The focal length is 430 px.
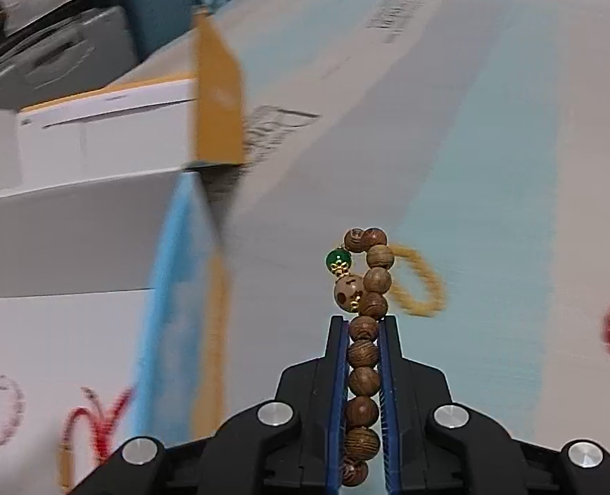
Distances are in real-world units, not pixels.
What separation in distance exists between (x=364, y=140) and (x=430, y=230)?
0.584ft

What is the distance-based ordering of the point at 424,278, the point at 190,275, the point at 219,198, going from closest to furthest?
the point at 190,275, the point at 424,278, the point at 219,198

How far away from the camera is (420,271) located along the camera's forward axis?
35.5cm

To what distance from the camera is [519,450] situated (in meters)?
0.060

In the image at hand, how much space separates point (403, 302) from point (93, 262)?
268 mm

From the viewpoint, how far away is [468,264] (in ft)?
1.168

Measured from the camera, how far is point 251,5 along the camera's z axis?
37.68 inches

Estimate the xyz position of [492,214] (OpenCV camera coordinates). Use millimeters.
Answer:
(183, -31, 397)

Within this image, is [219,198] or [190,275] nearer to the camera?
[190,275]

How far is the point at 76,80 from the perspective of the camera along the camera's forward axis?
0.812 m

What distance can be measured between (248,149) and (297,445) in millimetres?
497

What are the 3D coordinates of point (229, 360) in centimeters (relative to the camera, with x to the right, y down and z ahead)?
(-5.9, 8.5, 31.9)

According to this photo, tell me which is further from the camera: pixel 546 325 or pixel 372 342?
pixel 546 325

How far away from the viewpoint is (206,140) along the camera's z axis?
327 millimetres

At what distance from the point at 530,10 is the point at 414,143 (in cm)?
65.2

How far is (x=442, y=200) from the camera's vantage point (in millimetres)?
422

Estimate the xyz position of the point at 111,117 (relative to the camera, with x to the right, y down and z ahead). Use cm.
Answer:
(-25.5, -16.2, 50.6)

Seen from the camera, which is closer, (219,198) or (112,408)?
(112,408)

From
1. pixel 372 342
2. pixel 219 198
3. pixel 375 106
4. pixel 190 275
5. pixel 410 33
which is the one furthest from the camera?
pixel 410 33

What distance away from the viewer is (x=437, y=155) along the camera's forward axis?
47.9cm

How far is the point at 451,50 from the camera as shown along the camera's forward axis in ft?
2.310

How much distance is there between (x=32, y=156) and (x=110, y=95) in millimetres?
151

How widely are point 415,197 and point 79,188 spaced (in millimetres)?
315
